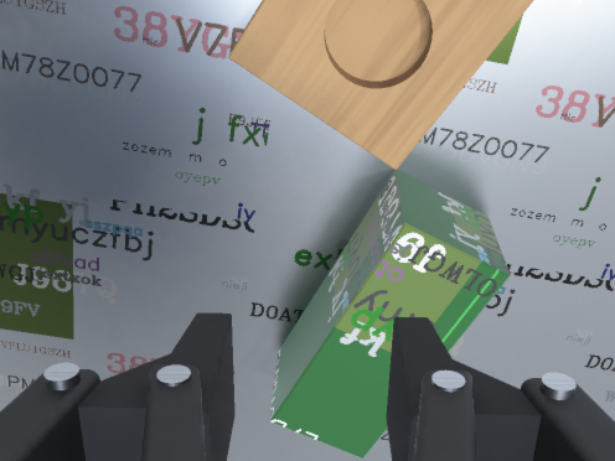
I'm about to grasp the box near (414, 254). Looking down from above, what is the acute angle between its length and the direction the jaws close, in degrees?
63
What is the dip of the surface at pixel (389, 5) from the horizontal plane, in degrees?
0
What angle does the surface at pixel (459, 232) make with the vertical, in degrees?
0
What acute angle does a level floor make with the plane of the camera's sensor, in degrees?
29
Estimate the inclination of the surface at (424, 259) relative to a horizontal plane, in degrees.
0
